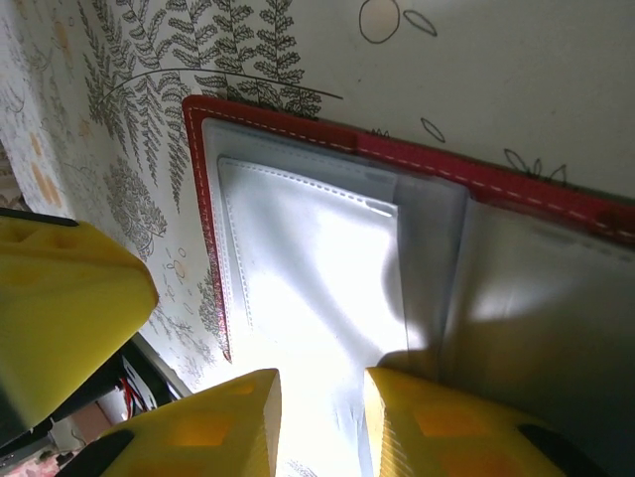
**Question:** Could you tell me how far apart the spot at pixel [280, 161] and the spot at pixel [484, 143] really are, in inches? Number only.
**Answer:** 1.9

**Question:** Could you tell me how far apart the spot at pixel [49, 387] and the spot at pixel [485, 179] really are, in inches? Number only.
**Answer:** 4.3

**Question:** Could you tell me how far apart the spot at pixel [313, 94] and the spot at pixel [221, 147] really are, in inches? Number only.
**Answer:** 1.4

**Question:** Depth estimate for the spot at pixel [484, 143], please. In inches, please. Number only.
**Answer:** 2.4

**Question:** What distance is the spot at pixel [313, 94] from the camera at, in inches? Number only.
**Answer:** 3.3

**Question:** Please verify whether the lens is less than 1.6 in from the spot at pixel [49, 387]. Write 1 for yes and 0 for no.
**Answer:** 0

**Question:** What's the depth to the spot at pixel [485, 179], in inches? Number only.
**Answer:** 2.4

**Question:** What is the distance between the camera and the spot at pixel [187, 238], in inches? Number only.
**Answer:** 6.3

